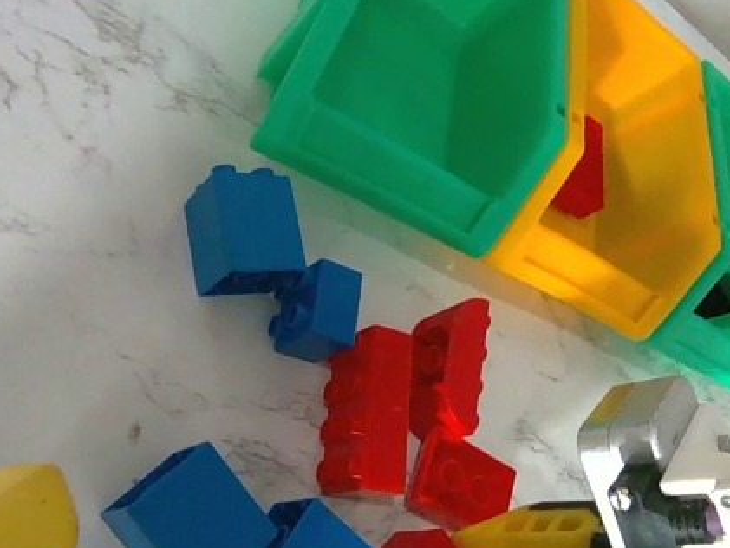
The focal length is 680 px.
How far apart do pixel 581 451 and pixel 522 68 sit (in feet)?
0.727

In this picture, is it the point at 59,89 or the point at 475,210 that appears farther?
the point at 475,210

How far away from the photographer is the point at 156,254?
26.2 centimetres

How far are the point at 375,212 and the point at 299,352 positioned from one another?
8.8 centimetres

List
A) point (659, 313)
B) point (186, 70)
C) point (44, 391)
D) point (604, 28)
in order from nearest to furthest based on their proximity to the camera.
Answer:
point (44, 391) < point (186, 70) < point (659, 313) < point (604, 28)

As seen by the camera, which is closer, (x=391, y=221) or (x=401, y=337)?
(x=401, y=337)

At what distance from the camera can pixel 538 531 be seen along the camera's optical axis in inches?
9.81

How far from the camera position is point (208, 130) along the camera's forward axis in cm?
29.2

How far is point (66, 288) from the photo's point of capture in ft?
0.786

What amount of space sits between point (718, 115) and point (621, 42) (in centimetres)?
7.3

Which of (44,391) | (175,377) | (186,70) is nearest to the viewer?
(44,391)

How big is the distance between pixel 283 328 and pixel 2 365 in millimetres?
96

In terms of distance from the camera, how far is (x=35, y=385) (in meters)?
0.224

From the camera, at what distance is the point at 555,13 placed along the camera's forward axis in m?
0.331

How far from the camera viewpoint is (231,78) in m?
0.307

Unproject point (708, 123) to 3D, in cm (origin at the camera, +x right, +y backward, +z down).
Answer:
(20.2, -38.8, -8.8)

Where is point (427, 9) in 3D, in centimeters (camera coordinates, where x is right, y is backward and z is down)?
(3.7, -39.8, -15.4)

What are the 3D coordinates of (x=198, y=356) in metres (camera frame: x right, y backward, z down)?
(-0.062, -0.258, 0.031)

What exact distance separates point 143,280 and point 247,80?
0.360 ft

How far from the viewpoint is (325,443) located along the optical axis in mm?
272

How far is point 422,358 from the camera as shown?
30.6cm

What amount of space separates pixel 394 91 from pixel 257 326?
157 mm

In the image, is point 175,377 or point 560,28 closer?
point 175,377
